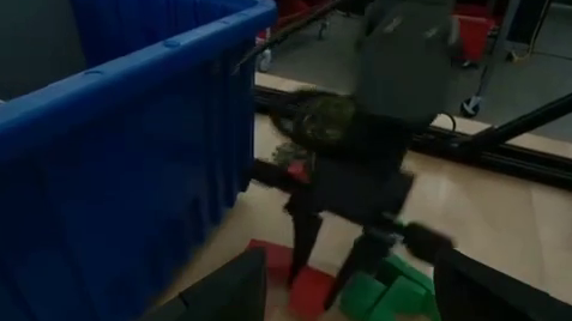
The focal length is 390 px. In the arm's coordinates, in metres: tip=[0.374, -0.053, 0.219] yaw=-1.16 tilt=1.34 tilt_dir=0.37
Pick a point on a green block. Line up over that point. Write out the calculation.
Green block: pixel (362, 291)
Spot straight below the gripper: below the image
Error right in the image ≈ 0.055 m
Error up in the image ≈ 0.164 m
Image right, in the arm's axes = (cos(yaw), sin(yaw)) = (cos(-1.16), sin(-1.16)) = (0.399, -0.917)
Image up, in the arm's axes = (-sin(yaw), cos(yaw)) = (0.917, 0.399)
Move = error right × image right + error up × image up = 0.055 × (0.399, -0.917) + 0.164 × (0.917, 0.399) = (0.172, 0.015) m
Target = tip + move = (0.374, -0.053) + (0.172, 0.015) = (0.546, -0.038) m
Length of the move = √(0.172² + 0.015²) = 0.173 m
Already lined up (within 0.02 m)? 0.173 ≥ 0.02, so no
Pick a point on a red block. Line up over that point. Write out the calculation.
Red block: pixel (312, 284)
Spot straight below the gripper: below the image
Error right in the image ≈ 0.009 m
Error up in the image ≈ 0.159 m
Image right, in the arm's axes = (cos(yaw), sin(yaw)) = (cos(-1.16), sin(-1.16)) = (0.399, -0.917)
Image up, in the arm's axes = (-sin(yaw), cos(yaw)) = (0.917, 0.399)
Move = error right × image right + error up × image up = 0.009 × (0.399, -0.917) + 0.159 × (0.917, 0.399) = (0.149, 0.055) m
Target = tip + move = (0.374, -0.053) + (0.149, 0.055) = (0.523, 0.002) m
Length of the move = √(0.149² + 0.055²) = 0.159 m
Already lined up (within 0.02 m)? 0.159 ≥ 0.02, so no
